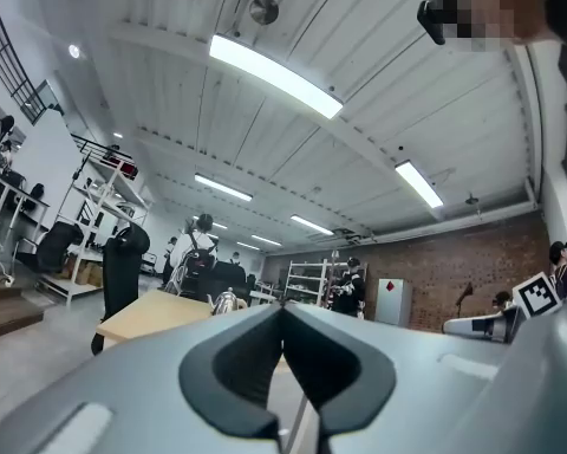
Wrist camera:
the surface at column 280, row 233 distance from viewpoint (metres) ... 4.203
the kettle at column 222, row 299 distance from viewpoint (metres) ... 0.637
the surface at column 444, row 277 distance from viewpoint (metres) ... 1.905
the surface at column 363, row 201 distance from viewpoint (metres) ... 2.353
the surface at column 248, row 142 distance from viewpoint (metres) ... 1.747
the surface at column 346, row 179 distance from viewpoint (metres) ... 1.982
